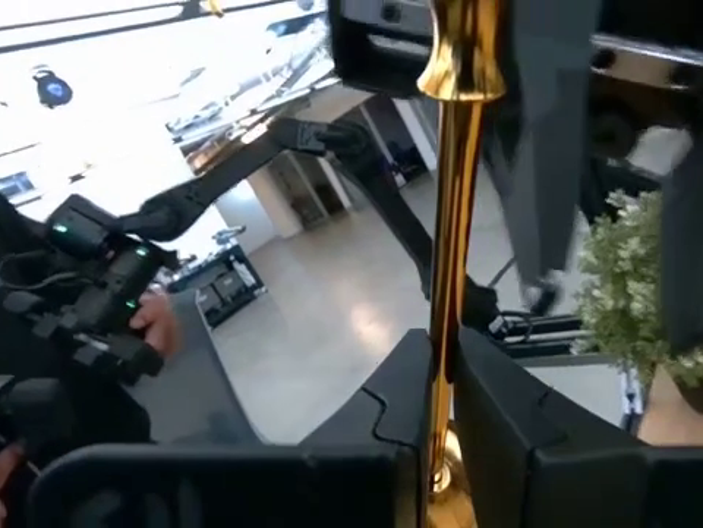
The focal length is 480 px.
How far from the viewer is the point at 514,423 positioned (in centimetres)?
6.1

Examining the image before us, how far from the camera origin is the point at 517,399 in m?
0.07

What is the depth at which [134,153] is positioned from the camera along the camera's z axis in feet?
14.42

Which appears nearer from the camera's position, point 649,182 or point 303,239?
point 649,182

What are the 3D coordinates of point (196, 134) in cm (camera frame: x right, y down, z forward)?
(-144.7, -122.2, 460.1)

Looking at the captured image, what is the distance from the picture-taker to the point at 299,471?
0.114 feet

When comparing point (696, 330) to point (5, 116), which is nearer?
point (696, 330)

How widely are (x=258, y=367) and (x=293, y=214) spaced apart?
2160mm

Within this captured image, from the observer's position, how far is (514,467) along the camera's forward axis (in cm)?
6.1

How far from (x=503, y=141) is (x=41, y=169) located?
15.103 ft

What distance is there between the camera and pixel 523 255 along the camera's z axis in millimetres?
90

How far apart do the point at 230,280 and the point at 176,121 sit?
173.8cm

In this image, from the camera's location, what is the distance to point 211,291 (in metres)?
5.27

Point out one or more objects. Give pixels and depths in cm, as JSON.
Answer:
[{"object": "thin stem", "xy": [444, 317], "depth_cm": 9.1}]

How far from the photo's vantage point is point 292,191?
555.7 cm

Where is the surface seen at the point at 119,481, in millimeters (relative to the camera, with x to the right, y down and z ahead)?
(-17, 16, 36)

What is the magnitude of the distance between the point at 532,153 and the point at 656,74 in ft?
0.19

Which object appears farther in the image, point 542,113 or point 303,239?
point 303,239
